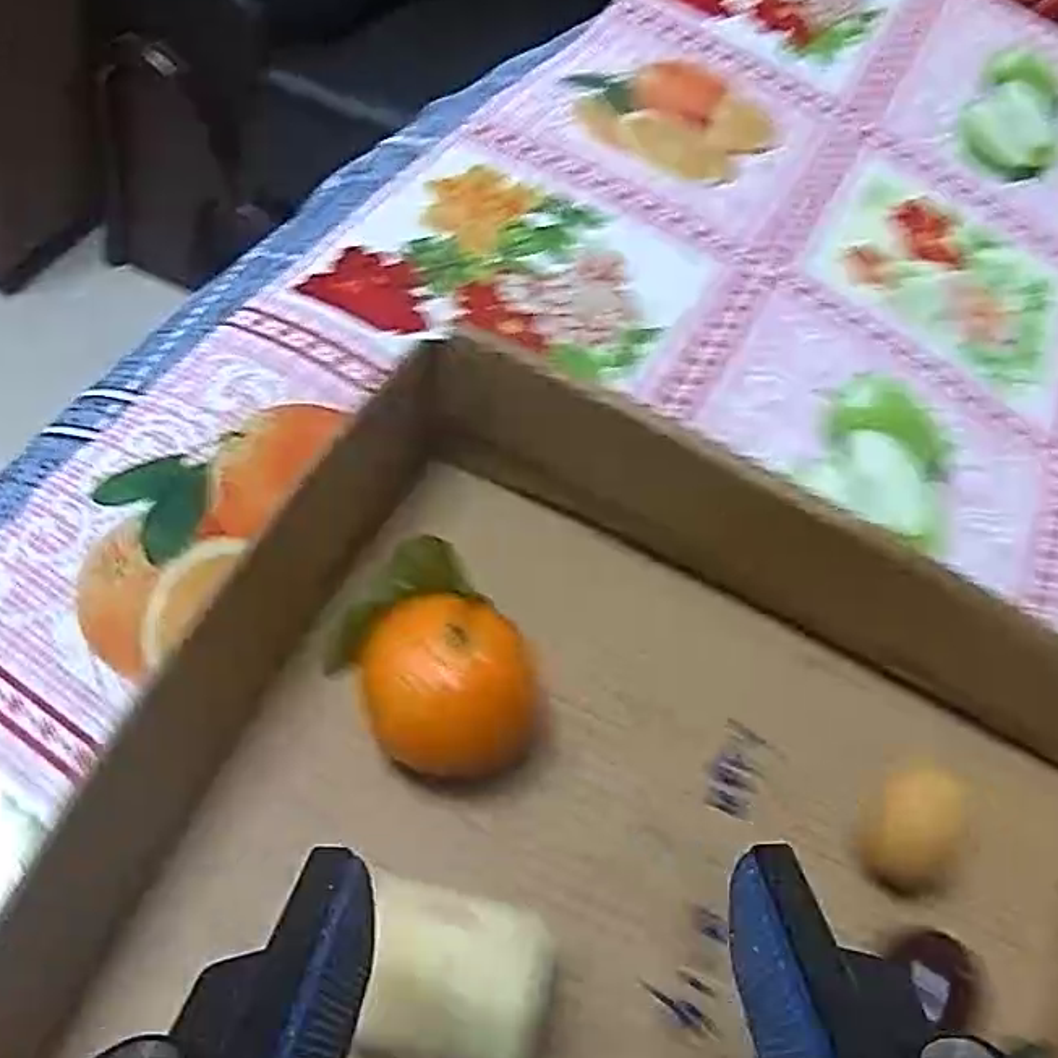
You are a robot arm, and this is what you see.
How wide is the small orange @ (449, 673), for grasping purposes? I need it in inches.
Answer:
1.3 in
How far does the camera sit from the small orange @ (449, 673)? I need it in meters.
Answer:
0.181 m
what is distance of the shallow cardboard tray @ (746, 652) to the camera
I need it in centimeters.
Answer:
23.2 cm
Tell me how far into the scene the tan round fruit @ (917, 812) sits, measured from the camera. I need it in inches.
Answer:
7.7 in
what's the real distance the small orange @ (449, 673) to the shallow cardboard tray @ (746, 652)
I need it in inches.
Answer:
3.2 in
